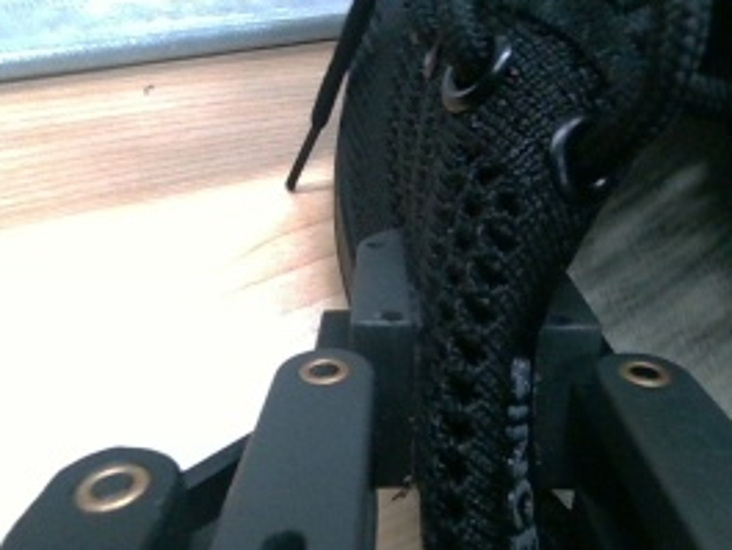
**Question:** what is distance of the spot at 451,308 to the camera
No need to be exact. Reply in plain English.
**Answer:** Somewhere near 8 cm.

**Question:** Which is closer to where the photo was taken from, the spot at 548,496 or the spot at 233,87? Reply in plain English.
**Answer:** The spot at 548,496, it seems.

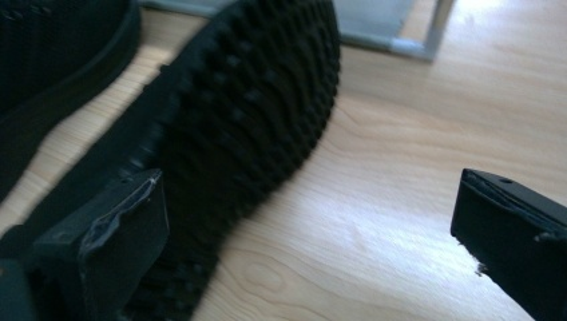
**Question:** what is distance of the spot at 297,213 to the camera
No need to be exact. Reply in plain English.
**Answer:** Somewhere near 18 cm.

**Question:** Which is closer to where the photo was taken from, the spot at 123,39 or the spot at 161,306? Reply in plain English.
**Answer:** The spot at 161,306, it seems.

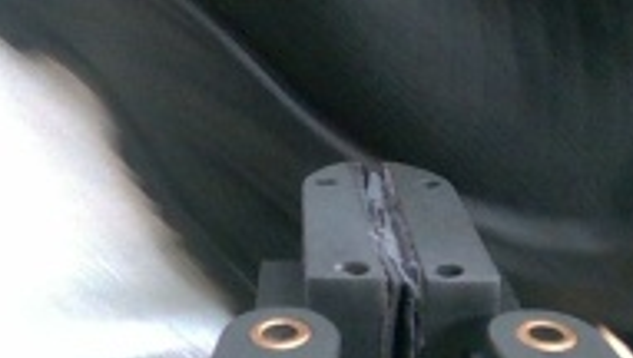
**Question:** what is distance of the spot at 101,333 to the camera
No need to be exact. Reply in plain English.
**Answer:** Somewhere near 35 cm.

**Question:** Which is closer to where the photo was taken from, the spot at 134,343 or the spot at 263,353? Reply in plain English.
**Answer:** The spot at 263,353, it seems.

